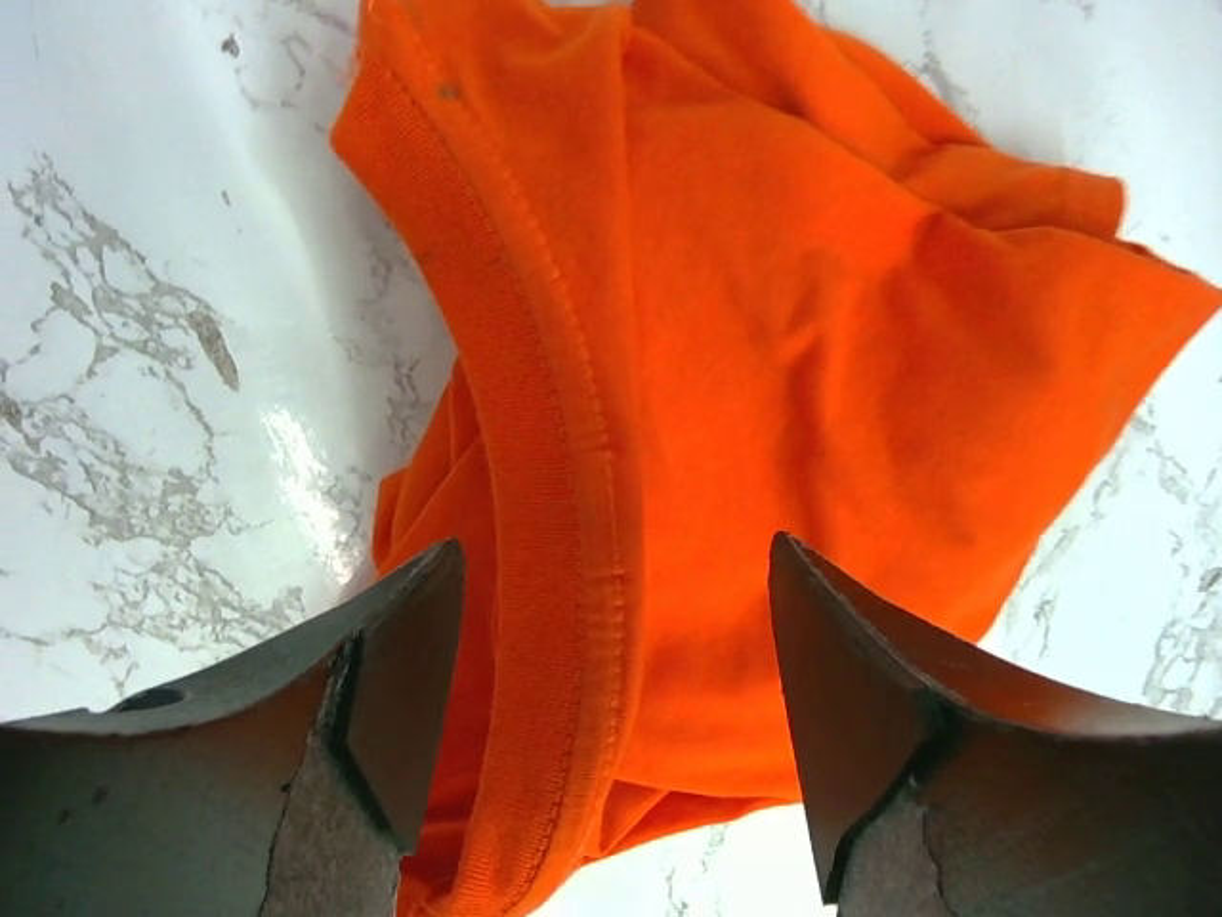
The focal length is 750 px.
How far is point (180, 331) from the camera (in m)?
0.180
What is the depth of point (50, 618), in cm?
18.9
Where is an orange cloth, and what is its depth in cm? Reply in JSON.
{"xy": [753, 297], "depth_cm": 18.0}
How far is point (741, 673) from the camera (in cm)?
20.3
